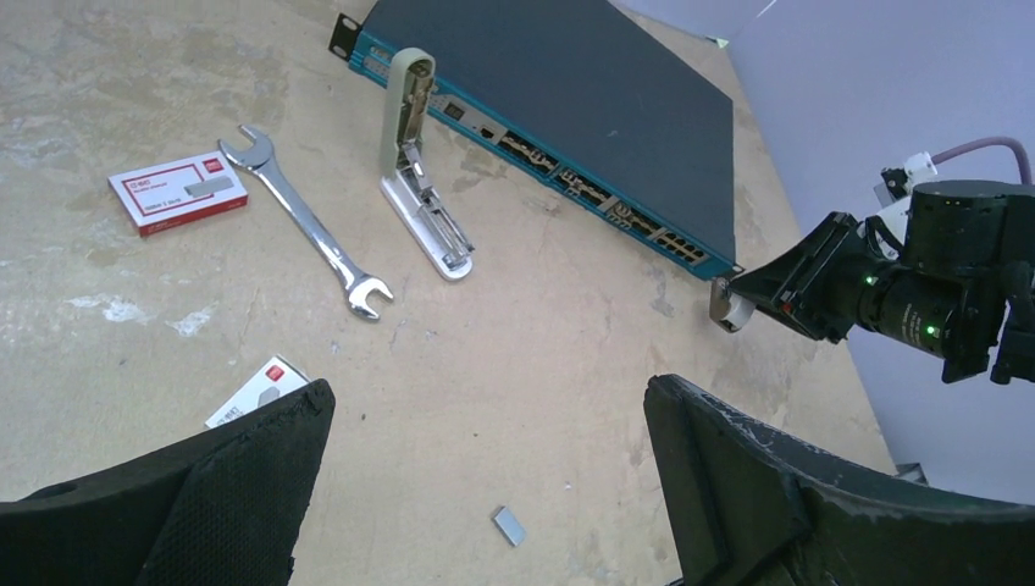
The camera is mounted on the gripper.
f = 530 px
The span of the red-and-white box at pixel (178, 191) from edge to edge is 4.0 centimetres.
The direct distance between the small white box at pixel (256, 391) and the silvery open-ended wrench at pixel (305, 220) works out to 13.1 centimetres.
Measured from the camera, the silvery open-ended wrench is 38.3 centimetres away.
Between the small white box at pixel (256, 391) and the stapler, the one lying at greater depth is the stapler.
